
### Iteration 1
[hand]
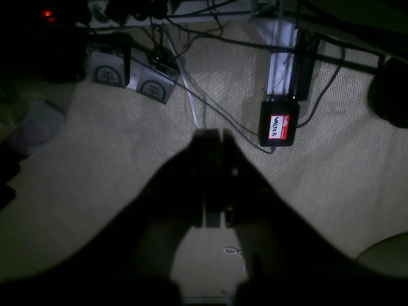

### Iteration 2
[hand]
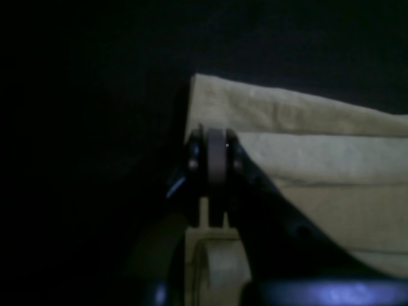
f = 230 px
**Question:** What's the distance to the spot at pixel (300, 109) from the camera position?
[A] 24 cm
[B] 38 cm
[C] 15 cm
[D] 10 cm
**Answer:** [C] 15 cm

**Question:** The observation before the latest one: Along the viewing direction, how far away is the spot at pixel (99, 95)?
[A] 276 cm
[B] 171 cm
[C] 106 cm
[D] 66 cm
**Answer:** [D] 66 cm

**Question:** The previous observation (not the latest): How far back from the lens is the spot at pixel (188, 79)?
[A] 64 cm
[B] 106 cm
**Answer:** [A] 64 cm

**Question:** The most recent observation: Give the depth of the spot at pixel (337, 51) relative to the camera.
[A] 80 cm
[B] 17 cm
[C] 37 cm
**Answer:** [B] 17 cm

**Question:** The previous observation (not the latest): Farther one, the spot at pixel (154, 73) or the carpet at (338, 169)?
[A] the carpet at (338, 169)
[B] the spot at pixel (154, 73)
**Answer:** [A] the carpet at (338, 169)

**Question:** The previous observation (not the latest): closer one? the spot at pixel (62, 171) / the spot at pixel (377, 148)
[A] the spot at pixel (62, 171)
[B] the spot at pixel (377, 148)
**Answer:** [B] the spot at pixel (377, 148)

